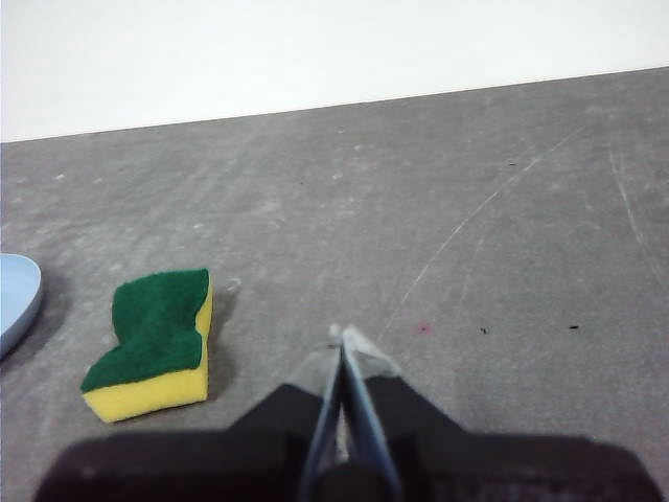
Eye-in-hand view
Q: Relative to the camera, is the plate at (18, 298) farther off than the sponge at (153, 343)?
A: Yes
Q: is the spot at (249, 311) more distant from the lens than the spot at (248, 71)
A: No
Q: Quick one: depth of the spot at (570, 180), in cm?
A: 43.9
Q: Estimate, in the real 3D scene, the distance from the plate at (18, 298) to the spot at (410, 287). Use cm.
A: 31.8
